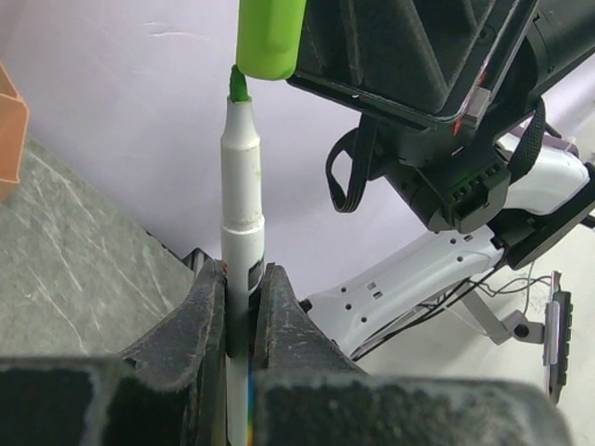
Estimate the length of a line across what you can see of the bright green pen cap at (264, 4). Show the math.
Real size ≈ 1.0 cm
Endpoints: (240, 3), (305, 7)
Size in pixels = √((305 − 240)² + (7 − 3)²) = 65 px
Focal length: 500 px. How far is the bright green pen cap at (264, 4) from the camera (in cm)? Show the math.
Depth = focal length × real size / size in pixels = 500 × 1.0 / 65 = 7.7 cm
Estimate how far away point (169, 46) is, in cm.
63.9
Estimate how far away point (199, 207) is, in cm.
74.1
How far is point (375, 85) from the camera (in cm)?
12.8
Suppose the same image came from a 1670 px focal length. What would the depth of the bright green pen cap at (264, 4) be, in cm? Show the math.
Depth = focal length × real size / size in pixels = 1670 × 1.0 / 65 = 25.7 cm
